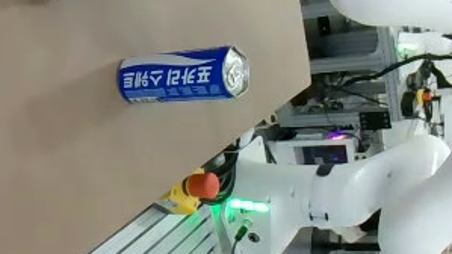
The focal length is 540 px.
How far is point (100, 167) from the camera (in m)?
0.555
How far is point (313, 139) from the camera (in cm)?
318.7
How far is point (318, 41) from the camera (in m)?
2.746
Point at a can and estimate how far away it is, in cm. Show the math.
Pixel: (201, 74)
Endpoints: (118, 84), (249, 70)
Size in the image = √((249 - 118)² + (84 - 70)²) = 132 px
Actual size ≈ 13.9 cm
Distance from the camera = focal length · actual size / size in the image = 540 · 13.9 / 132 = 56.9 cm
